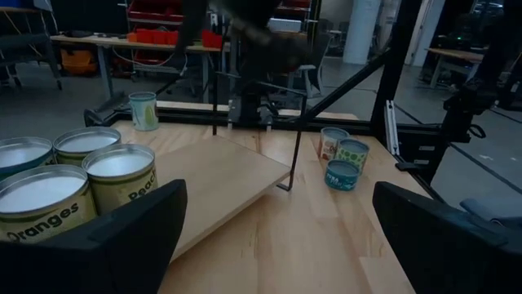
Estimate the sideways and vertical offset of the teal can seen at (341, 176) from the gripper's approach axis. Right: 0.139 m; down: 0.166 m.
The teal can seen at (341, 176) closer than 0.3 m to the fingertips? No.
